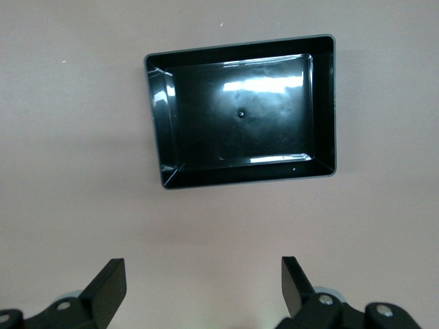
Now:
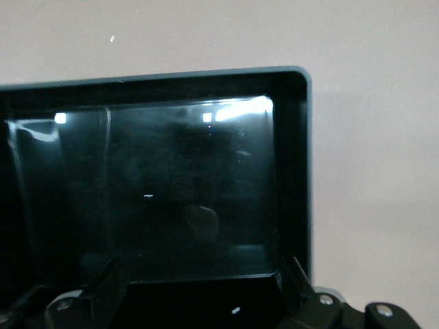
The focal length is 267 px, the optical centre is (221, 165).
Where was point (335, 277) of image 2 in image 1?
[351, 159]
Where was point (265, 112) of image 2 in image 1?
[308, 61]
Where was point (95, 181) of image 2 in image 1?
[211, 107]
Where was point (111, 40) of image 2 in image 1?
[221, 25]
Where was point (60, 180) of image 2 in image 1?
[191, 108]
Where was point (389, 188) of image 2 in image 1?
[382, 102]
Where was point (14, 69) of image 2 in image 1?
[166, 45]
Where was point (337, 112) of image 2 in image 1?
[350, 59]
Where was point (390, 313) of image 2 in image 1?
on the gripper
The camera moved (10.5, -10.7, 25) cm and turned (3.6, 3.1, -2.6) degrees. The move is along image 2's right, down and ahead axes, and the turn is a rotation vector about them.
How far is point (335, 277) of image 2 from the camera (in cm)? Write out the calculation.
In image 1: (351, 159)
Lens distortion: small
Without the rotation = (351, 159) rotated by (-3.6, -3.1, 2.6) degrees = (333, 181)
Parallax in y = 181 - 277 = -96 px
Pixels from centre = 181 - 165 = 16 px
Depth = (focal length * move down - pixels from centre * move ahead) / parallax = (267 * (-10.7) - 16 * 25) / (-96) = (-2856.9 - 400) / (-96) = -3256.9 / (-96) = 33.9 cm
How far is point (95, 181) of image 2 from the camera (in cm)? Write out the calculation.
In image 1: (211, 107)
Lens distortion: small
Without the rotation = (211, 107) rotated by (-3.6, -3.1, 2.6) degrees = (199, 123)
Parallax in x = 199 - 95 = 104 px
Pixels from centre = 199 - 221 = -22 px
Depth = (focal length * move right - pixels from centre * move ahead) / parallax = (267 * 10.5 - (-22) * 25) / 104 = (2803.5 - (-550)) / 104 = 3353.5 / 104 = 32.2 cm
